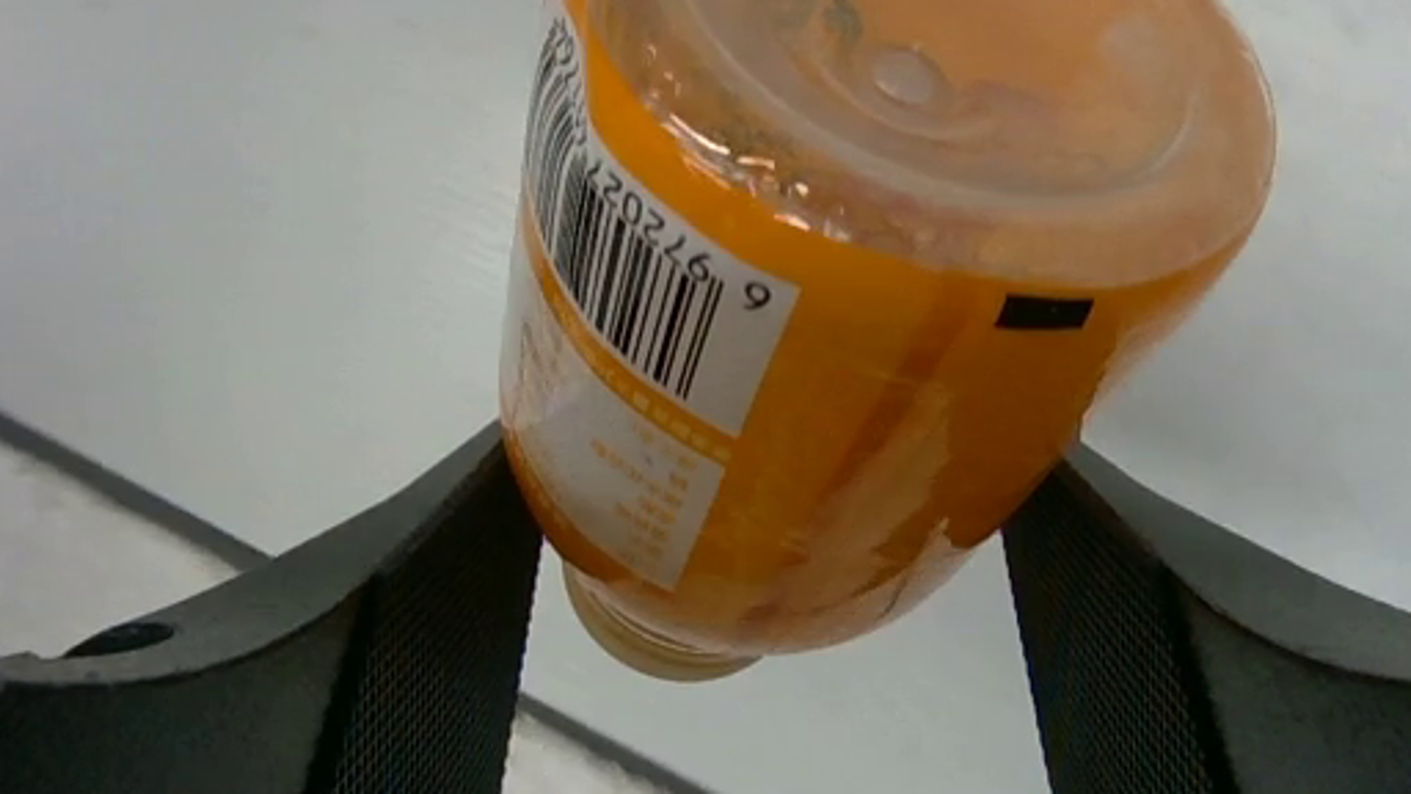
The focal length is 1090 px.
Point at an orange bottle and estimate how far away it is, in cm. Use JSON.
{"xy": [902, 141], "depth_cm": 8.1}
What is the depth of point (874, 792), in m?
0.29
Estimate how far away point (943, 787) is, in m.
0.28
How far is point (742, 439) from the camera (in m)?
0.09
